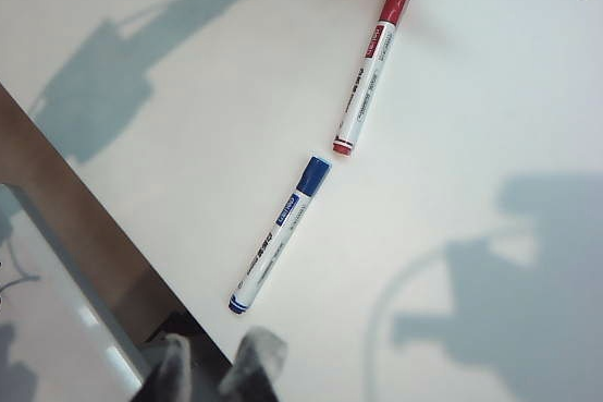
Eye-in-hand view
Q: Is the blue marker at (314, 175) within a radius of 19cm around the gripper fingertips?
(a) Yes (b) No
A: b
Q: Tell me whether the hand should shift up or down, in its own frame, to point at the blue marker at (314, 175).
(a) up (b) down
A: b
